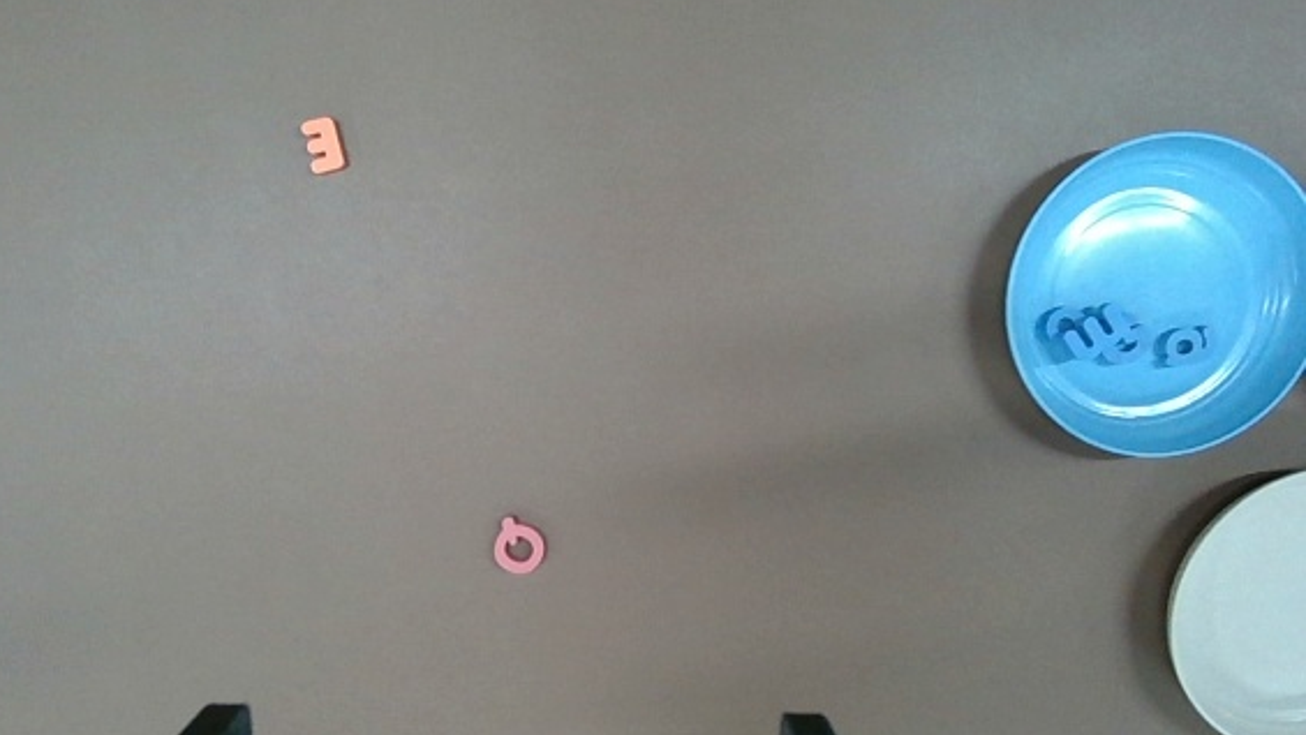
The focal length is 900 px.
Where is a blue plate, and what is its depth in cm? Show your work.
Position in the image: (1159, 266)
Opposite edges: (1155, 137), (1155, 456)
Span in pixels = 456 - 137 = 319 px
Actual span ~ 19.6 cm
Distance from the camera = focal length * actual span / span in pixels = 900 * 19.6 / 319 = 55.3 cm
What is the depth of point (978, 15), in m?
0.544
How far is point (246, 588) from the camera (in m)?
0.599
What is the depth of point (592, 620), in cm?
60.2
